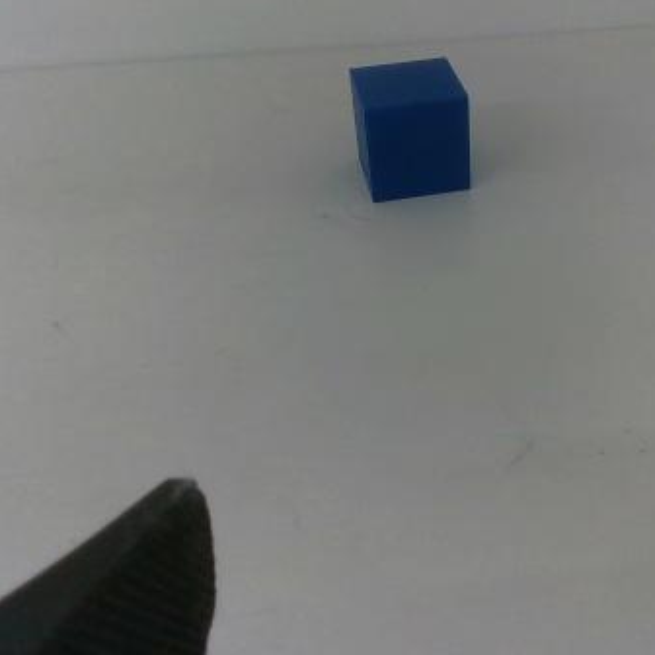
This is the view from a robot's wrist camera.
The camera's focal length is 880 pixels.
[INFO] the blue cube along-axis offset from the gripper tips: 33 centimeters.
